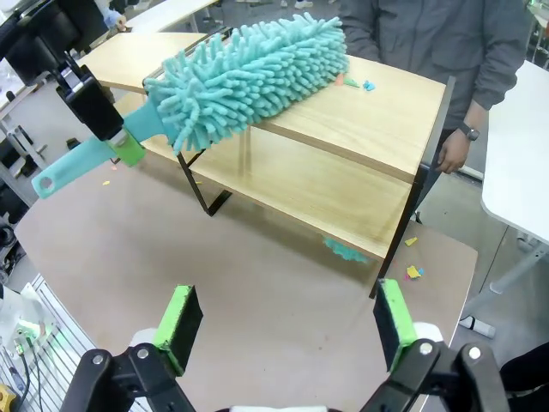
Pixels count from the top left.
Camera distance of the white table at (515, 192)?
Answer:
26.2 inches.
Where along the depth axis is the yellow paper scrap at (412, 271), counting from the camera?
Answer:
22.5 inches.
